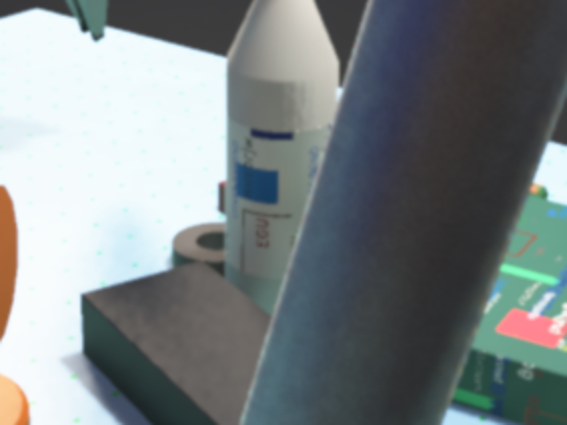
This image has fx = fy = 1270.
The depth of pixel (x=133, y=369) is 81.9 centimetres.
Pixel (x=255, y=361) and pixel (x=359, y=81) sit about 50.0 centimetres from each other.
From where the picture was taken, pixel (x=191, y=307) is about 85.1 centimetres away.
